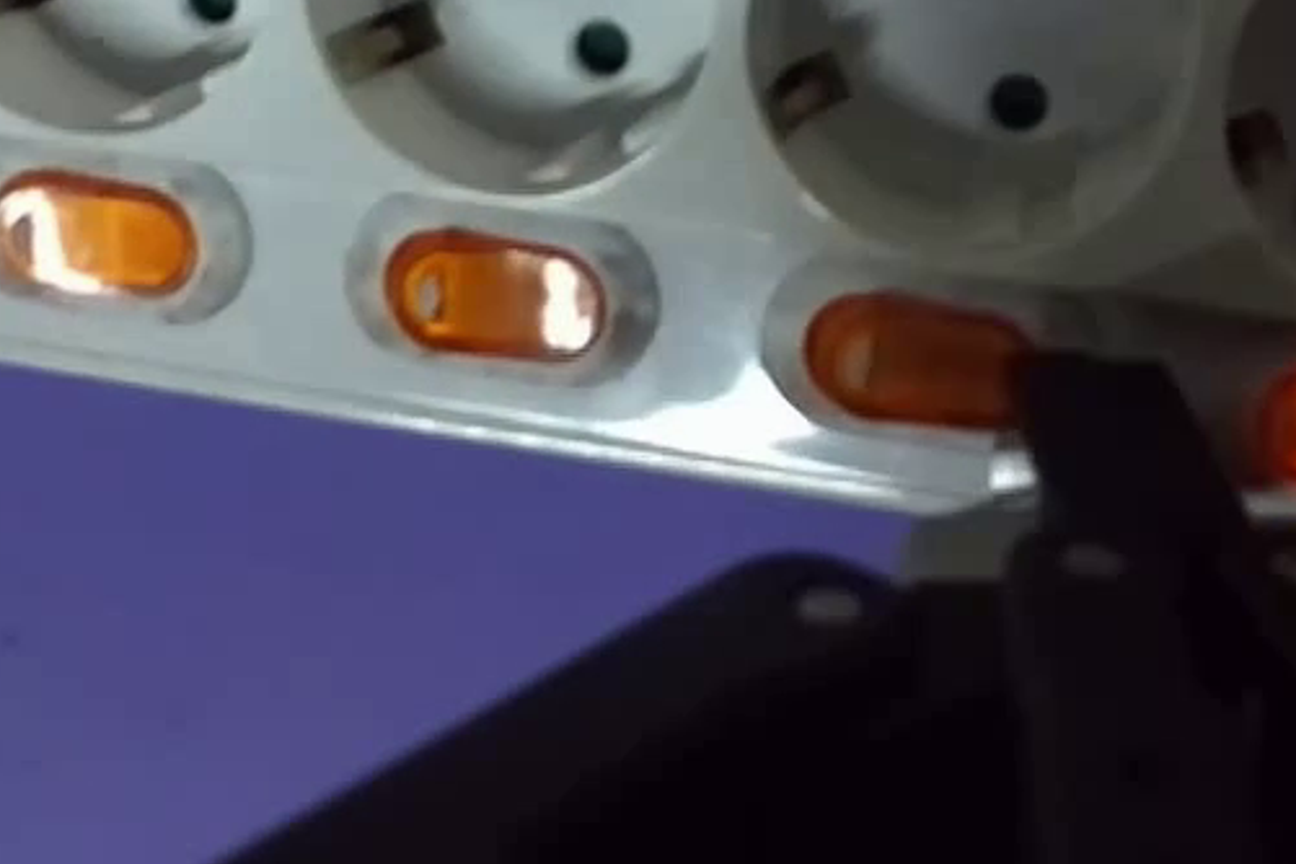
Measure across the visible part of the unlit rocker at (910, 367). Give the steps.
Physical size ~ 1.3 cm
Opposite edges: (901, 425), (922, 298)
Apparent size = sqrt((922 - 901)**2 + (425 - 298)**2) = 129 px
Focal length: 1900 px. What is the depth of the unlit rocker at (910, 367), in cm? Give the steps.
Distance = focal length * physical size / apparent size = 1900 * 1.3 / 129 = 19.1 cm
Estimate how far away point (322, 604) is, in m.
0.246
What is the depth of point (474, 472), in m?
0.237
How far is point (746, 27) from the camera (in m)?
0.175
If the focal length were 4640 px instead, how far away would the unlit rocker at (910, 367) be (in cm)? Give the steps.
Distance = focal length * physical size / apparent size = 4640 * 1.3 / 129 = 46.8 cm
